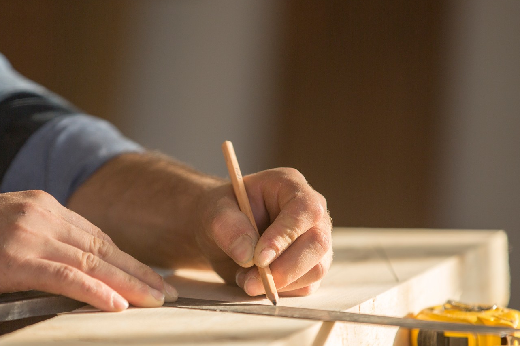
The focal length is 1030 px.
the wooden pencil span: 10.8cm
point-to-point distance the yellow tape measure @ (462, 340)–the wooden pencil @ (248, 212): 15.4cm
